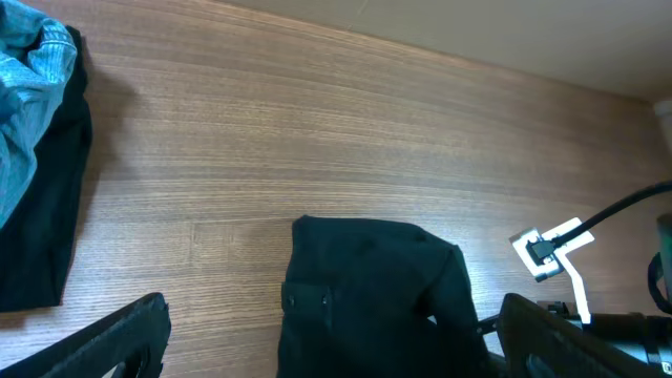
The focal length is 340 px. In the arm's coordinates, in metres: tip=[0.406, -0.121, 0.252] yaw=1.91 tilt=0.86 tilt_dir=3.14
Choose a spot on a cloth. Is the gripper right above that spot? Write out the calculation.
Cloth: at (38, 51)
Going straight down, the gripper lands at: (236, 310)
Gap right in the picture ≈ -0.172 m
Gap up in the picture ≈ 0.183 m
Picture right, in the arm's axes = (cos(yaw), sin(yaw)) = (cos(1.91), sin(1.91)) = (-0.333, 0.943)
Picture up, in the arm's axes = (-sin(yaw), cos(yaw)) = (-0.943, -0.333)
Move = gap right · picture right + gap up · picture up = -0.172 · (-0.333, 0.943) + 0.183 · (-0.943, -0.333) = (-0.115, -0.223) m
Goal = tip + move = (0.406, -0.121) + (-0.115, -0.223) = (0.291, -0.344) m
Length of the move = √((-0.115)² + (-0.223)²) = 0.251 m
Lined up (within 0.02 m)? 0.251 ≥ 0.02, so no
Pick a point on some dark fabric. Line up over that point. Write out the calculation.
Dark fabric: at (376, 274)
Going straight down, the gripper lands at: (236, 310)
Gap right in the picture ≈ 0.146 m
Gap up in the picture ≈ 0.039 m
Picture right, in the arm's axes = (cos(yaw), sin(yaw)) = (cos(1.91), sin(1.91)) = (-0.333, 0.943)
Picture up, in the arm's axes = (-sin(yaw), cos(yaw)) = (-0.943, -0.333)
Move = gap right · picture right + gap up · picture up = 0.146 · (-0.333, 0.943) + 0.039 · (-0.943, -0.333) = (-0.085, 0.125) m
Goal = tip + move = (0.406, -0.121) + (-0.085, 0.125) = (0.321, 0.004) m
Length of the move = √((-0.085)² + 0.125²) = 0.151 m
Already lined up (within 0.02 m)? 0.151 ≥ 0.02, so no
